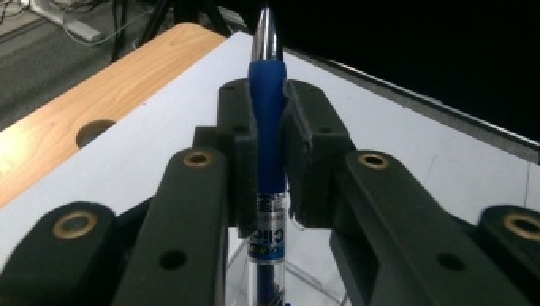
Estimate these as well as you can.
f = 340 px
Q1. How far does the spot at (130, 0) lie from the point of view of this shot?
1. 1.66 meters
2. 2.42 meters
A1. 1.

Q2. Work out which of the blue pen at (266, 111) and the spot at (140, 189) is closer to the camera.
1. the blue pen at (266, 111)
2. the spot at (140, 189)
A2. 1.

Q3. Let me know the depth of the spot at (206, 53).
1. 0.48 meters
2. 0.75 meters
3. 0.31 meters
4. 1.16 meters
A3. 1.

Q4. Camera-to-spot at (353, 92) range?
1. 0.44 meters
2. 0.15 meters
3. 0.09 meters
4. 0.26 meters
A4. 1.

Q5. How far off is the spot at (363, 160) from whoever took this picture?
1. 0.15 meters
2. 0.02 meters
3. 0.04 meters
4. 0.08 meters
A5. 4.

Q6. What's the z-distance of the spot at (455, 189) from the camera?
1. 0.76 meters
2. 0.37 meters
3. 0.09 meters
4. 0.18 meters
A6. 2.

